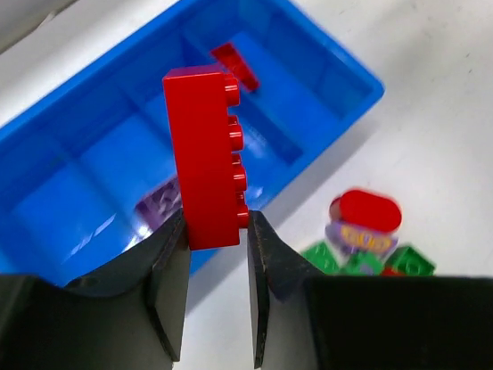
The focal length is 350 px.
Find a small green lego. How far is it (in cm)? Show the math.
Location: (362, 264)
Endpoints: (347, 263), (382, 263)
Apparent size = 382 - 347 = 35 px
Actual size ~ 3.0 cm
Distance = focal length * actual size / apparent size = 350 * 3.0 / 35 = 30.0 cm
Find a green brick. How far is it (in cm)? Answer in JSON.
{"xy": [406, 259], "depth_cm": 32.3}
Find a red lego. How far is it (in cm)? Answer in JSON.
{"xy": [206, 135], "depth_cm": 11.7}
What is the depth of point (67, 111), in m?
0.318
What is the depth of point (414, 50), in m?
0.431
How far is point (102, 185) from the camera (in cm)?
36.3
